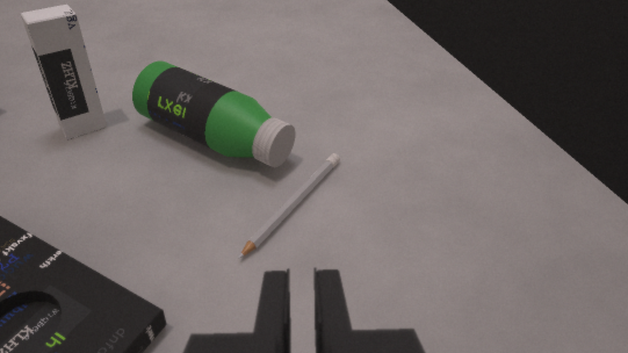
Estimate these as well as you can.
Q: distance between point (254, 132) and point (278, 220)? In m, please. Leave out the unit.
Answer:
0.059
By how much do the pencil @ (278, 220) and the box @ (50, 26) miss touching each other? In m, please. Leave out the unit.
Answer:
0.153
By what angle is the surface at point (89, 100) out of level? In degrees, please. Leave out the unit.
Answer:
90
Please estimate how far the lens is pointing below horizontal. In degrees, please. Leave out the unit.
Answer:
42
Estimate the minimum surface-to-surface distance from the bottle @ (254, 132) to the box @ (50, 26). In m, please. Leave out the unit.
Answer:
0.022
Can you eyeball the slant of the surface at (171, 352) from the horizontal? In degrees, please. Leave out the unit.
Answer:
0
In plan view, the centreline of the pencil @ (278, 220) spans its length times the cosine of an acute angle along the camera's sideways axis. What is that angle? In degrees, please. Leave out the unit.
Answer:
58
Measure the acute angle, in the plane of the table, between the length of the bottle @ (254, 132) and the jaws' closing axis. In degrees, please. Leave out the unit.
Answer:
34
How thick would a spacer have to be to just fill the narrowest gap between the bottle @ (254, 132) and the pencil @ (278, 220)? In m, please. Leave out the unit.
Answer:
0.021
